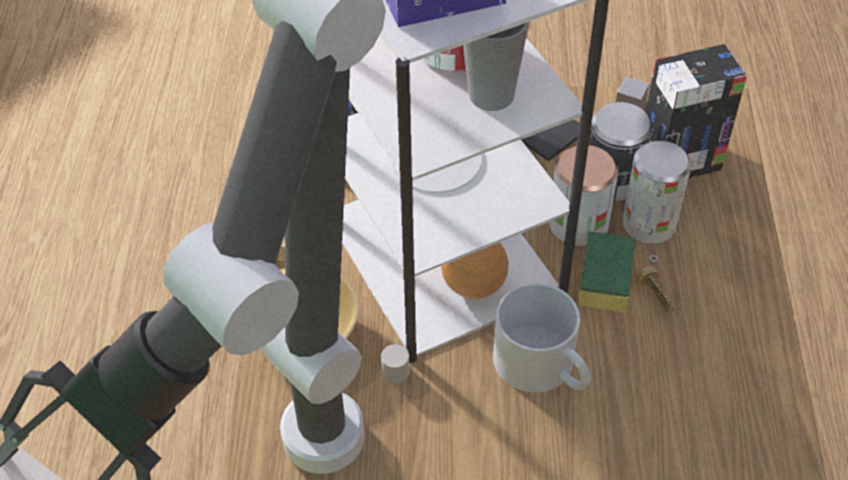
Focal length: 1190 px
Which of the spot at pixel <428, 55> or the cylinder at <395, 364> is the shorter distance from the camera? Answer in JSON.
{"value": "spot at pixel <428, 55>"}
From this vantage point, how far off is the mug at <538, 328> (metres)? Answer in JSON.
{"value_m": 1.39}
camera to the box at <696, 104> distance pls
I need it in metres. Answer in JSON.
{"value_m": 1.44}
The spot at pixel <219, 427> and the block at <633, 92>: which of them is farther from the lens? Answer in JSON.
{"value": "spot at pixel <219, 427>"}
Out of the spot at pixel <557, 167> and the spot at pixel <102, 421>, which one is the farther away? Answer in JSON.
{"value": "spot at pixel <557, 167>"}
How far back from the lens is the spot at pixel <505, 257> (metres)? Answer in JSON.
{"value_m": 1.39}
